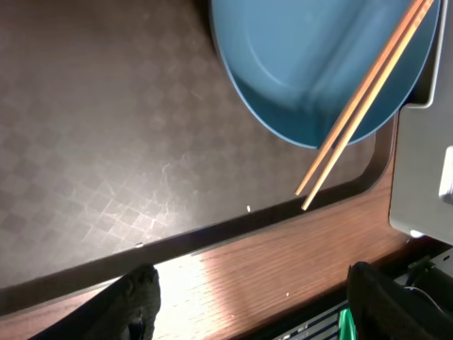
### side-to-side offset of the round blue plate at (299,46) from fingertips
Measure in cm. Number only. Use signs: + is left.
-4.1

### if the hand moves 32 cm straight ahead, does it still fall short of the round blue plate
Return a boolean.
False

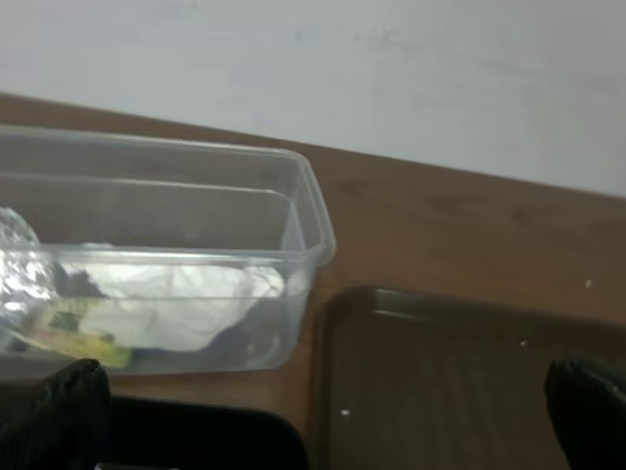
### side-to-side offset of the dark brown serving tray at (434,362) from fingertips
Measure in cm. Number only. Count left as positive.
-7.5

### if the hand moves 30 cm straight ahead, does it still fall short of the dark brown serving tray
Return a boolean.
False

